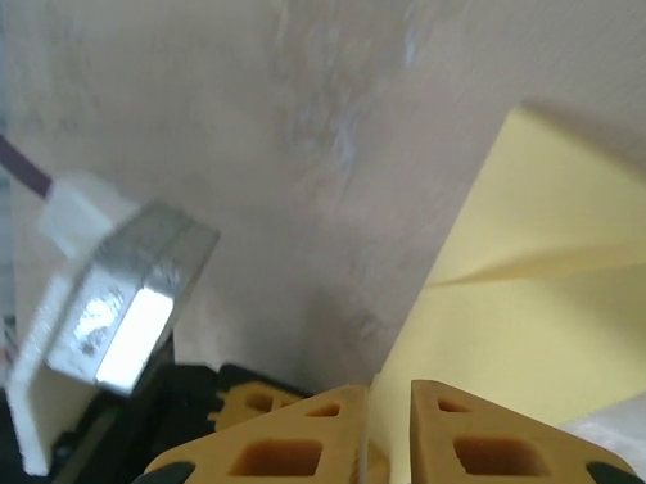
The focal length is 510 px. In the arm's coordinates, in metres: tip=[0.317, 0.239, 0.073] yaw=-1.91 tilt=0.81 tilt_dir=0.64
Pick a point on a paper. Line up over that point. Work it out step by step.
Paper: at (583, 289)
Going straight down, the gripper lands at: (540, 336)
Offset right in the image ≈ 0.013 m
Offset up in the image ≈ 0.015 m
Image right, in the arm's axes = (cos(yaw), sin(yaw)) = (cos(-1.91), sin(-1.91)) = (-0.333, -0.943)
Image up, in the arm's axes = (-sin(yaw), cos(yaw)) = (0.943, -0.333)
Move = offset right * image right + offset up * image up = 0.013 * (-0.333, -0.943) + 0.015 * (0.943, -0.333) = (0.010, -0.017) m
New position = tip + move = (0.317, 0.239) + (0.010, -0.017) = (0.327, 0.222) m
Distance to move = sqrt(0.010^2 + (-0.017)^2) = 0.01972 m
Lined up to begin with (within 0.02 m)? 0.01972 < 0.02, so yes
